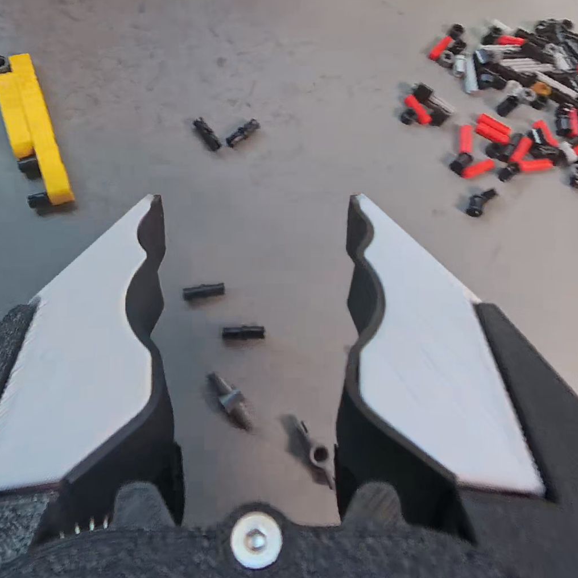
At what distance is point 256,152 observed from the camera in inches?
7.74

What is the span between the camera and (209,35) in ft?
0.676

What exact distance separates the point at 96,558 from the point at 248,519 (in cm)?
1.7

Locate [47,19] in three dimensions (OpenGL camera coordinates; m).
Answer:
(-0.111, 0.124, -0.191)

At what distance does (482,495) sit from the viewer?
0.065 m

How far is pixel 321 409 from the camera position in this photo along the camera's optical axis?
0.580ft

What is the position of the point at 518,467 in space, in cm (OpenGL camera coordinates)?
(3.1, -2.4, -6.8)

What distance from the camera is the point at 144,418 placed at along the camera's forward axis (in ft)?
0.230

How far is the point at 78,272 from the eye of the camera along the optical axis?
9.6 cm

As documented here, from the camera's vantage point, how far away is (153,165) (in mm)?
186

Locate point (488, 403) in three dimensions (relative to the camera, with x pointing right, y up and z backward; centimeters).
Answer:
(3.1, -1.7, -7.6)

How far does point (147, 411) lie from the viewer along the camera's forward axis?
0.071 meters

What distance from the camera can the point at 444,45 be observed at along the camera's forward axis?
227mm

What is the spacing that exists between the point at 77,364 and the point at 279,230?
0.123m
